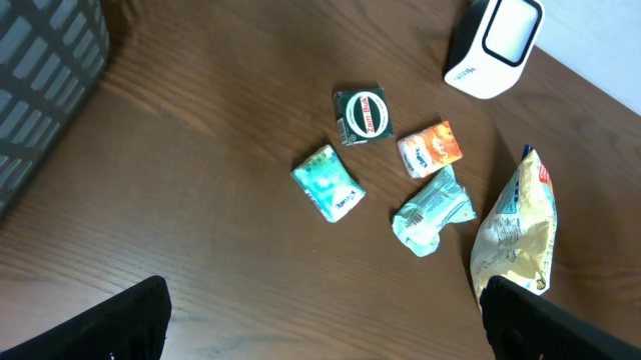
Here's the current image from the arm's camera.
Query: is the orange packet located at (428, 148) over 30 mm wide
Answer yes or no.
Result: Yes
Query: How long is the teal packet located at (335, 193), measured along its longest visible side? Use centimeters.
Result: Roughly 7.5 cm.
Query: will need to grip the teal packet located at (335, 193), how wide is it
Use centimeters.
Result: My estimate is 4.9 cm.
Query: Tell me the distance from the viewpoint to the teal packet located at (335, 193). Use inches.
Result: About 14.2 in from the camera.
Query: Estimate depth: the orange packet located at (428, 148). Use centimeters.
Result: About 41.3 cm.
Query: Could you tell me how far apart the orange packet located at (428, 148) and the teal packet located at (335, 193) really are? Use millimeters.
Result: It's about 142 mm.
